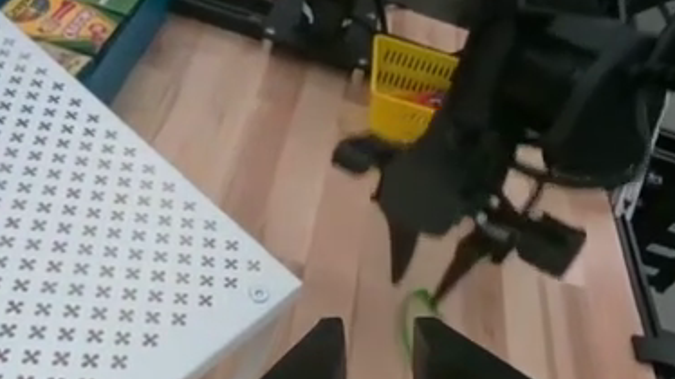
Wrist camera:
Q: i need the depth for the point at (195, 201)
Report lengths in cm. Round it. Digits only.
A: 31
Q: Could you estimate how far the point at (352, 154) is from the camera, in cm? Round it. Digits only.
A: 43
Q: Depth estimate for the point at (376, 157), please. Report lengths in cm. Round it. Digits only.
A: 43
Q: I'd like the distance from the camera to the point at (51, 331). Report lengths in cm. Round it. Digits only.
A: 24
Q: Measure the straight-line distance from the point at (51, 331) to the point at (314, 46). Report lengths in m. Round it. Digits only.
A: 0.48
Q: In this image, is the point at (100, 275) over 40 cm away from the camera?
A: no
